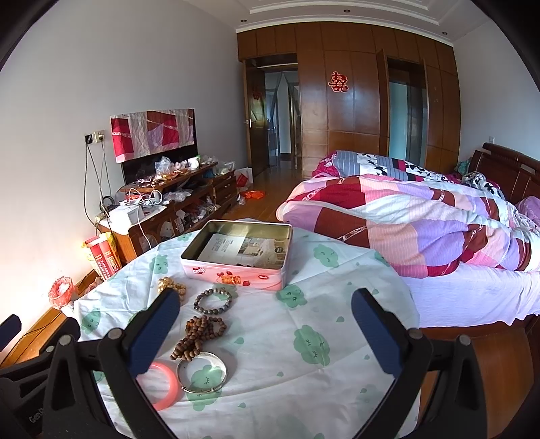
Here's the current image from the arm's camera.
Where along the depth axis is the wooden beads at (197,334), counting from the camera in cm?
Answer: 25.1
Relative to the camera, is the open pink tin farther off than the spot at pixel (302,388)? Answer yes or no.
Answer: Yes.
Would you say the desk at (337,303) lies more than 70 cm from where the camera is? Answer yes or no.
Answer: No.
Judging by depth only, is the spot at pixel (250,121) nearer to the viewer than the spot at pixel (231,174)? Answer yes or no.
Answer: No.
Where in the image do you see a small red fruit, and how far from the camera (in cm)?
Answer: No small red fruit visible.
